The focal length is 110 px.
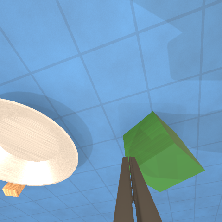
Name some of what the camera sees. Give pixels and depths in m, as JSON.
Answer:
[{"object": "block", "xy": [13, 189], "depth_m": 0.196}, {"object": "plate", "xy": [26, 145], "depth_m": 0.167}, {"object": "cube", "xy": [159, 153], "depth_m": 0.095}]

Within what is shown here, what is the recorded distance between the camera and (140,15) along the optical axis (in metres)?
0.091

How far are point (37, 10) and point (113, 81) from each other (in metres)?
0.091

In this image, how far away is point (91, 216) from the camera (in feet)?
0.988

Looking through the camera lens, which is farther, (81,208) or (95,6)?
(81,208)

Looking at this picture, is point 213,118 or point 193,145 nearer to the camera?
point 213,118

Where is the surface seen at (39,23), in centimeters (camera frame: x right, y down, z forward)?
(-6.5, -8.0, 9.7)

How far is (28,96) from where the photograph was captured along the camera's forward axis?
0.434 ft

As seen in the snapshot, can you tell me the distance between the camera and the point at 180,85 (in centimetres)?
12.0

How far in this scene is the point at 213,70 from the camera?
111 millimetres

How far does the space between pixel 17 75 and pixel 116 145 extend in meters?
0.154

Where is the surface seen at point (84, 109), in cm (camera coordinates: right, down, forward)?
(-3.4, -0.2, 13.9)

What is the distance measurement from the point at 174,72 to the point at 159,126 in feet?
0.202

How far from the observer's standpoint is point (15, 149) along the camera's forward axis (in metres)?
0.171

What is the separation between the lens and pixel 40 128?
15.0cm

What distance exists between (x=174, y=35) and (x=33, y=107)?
178 mm

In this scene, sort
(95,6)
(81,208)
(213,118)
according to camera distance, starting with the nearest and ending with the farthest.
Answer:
1. (95,6)
2. (213,118)
3. (81,208)

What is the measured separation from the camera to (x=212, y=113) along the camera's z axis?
0.137m
